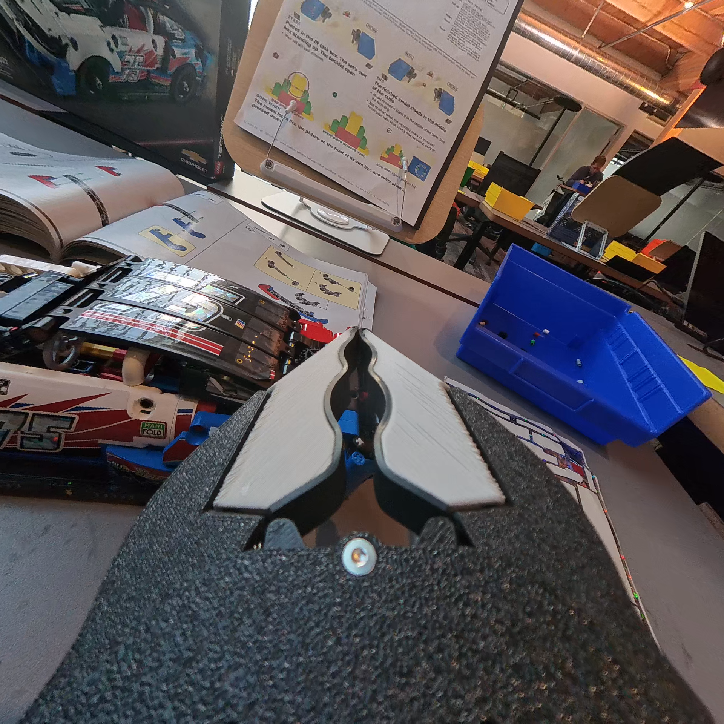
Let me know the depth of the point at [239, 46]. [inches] It's 17.1 inches away.
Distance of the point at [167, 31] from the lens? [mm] Around 411 millimetres.
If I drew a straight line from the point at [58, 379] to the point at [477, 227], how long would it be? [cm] 213.1 centimetres
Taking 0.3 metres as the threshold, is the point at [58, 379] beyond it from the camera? no
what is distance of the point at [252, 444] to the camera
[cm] The depth is 7.7 centimetres.
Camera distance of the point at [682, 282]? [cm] I'd estimate 277.2 centimetres.
